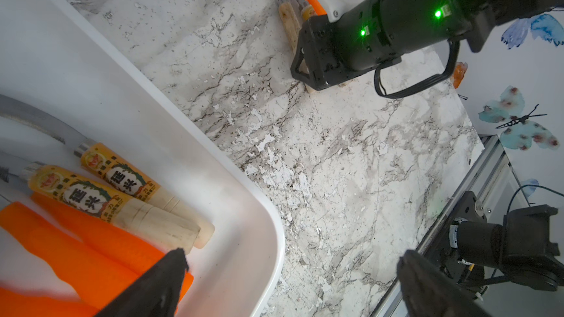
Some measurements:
The axial distance from the jaws to the yellow label at 102,162 is 9.5 cm.
Counting only the direction the gripper points, the white tray at 46,60 is ahead of the jaw tips by 14.7 cm.
Distance from the claw tips to the orange-handled sickle at 63,314 is estimated at 19.7 cm.
Seen from the wrist camera, the white tray at 46,60 is offset from the fingertips by 22.3 cm left.
In end-effector coordinates, the vertical delta from the gripper's pointing axis to the white tray at 46,60 is 5.5 cm up.
Compared with the jaws, the yellow label at 102,162 is off to the left.
